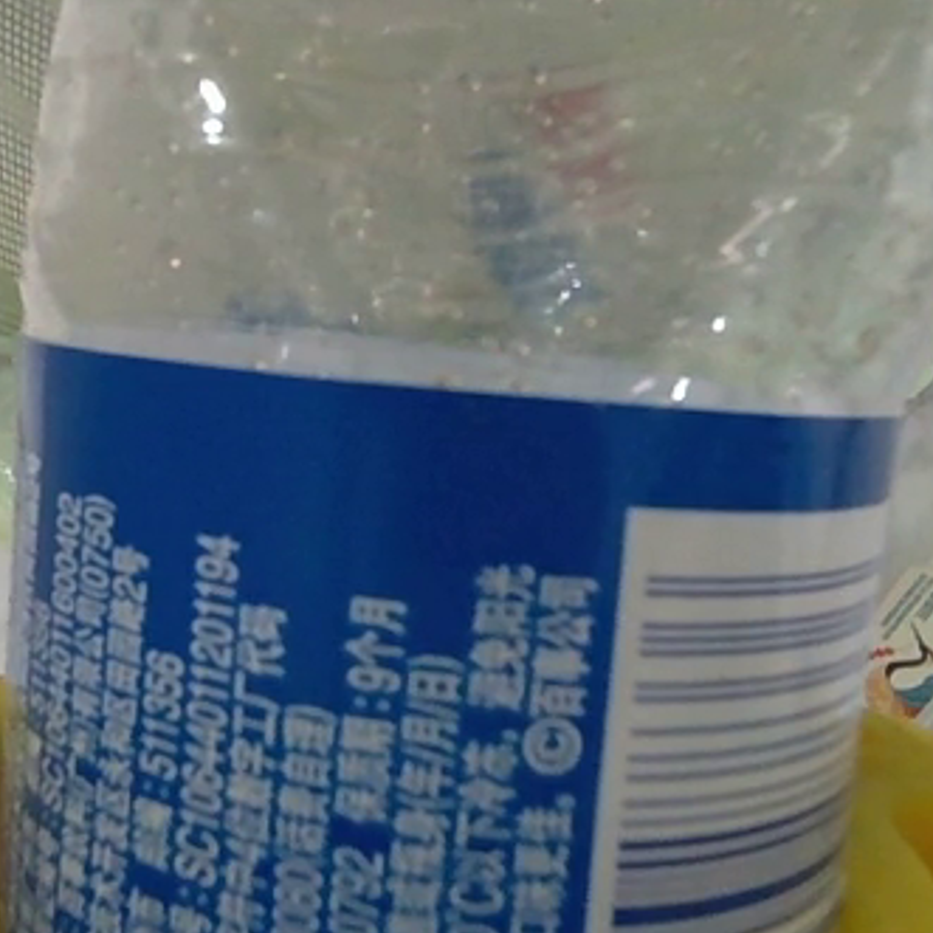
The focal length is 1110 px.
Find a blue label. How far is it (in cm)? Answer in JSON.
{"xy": [435, 728], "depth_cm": 5.5}
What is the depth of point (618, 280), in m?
0.06
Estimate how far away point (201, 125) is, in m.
0.06
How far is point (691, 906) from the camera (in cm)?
5.6
